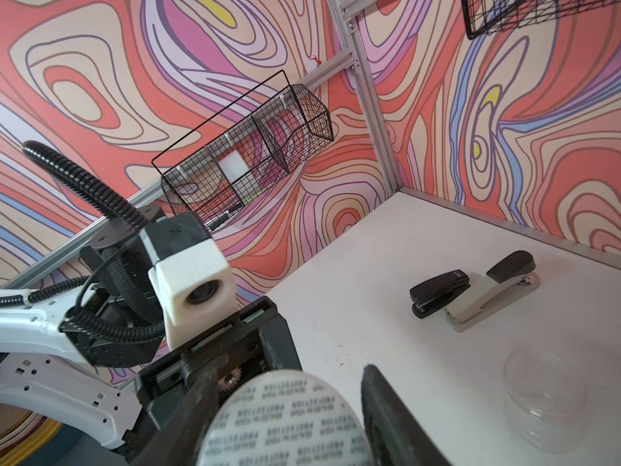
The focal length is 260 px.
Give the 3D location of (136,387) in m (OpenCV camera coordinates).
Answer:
(-0.110, 0.091, 0.158)

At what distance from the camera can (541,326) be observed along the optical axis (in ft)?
1.33

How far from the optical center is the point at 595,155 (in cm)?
40.8

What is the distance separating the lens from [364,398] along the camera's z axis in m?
0.09

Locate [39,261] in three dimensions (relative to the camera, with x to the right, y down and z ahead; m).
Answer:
(-0.603, 0.059, 0.538)

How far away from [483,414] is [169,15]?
0.82 m

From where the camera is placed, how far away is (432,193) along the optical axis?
2.439 ft

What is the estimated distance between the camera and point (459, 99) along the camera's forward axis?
0.53m

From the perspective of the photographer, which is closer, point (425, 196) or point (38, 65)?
point (38, 65)

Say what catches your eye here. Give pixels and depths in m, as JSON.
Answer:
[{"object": "seal", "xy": [281, 420], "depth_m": 0.079}]

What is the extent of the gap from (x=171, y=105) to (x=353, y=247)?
0.54 meters

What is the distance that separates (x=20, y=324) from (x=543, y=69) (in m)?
0.72

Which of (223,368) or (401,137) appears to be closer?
(223,368)

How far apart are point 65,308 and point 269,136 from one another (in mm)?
496

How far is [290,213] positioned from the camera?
2.488 ft

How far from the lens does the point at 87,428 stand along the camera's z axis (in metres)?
0.36

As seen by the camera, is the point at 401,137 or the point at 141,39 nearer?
the point at 141,39

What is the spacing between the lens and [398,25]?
54.9cm
